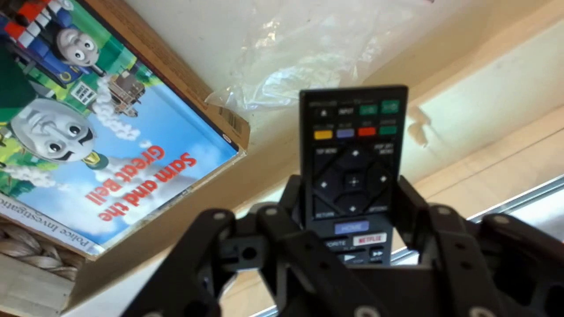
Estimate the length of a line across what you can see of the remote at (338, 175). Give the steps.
Actual size ~ 4.4 cm
Opposite edges: (302, 175), (398, 175)
Size in pixels = 398 - 302 = 96 px
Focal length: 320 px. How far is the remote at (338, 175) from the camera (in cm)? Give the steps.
Depth = focal length * actual size / size in pixels = 320 * 4.4 / 96 = 14.7 cm
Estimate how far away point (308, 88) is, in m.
0.255
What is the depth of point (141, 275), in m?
0.421
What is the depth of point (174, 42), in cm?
29.7
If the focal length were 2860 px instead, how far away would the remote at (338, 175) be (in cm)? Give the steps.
Depth = focal length * actual size / size in pixels = 2860 * 4.4 / 96 = 131.1 cm
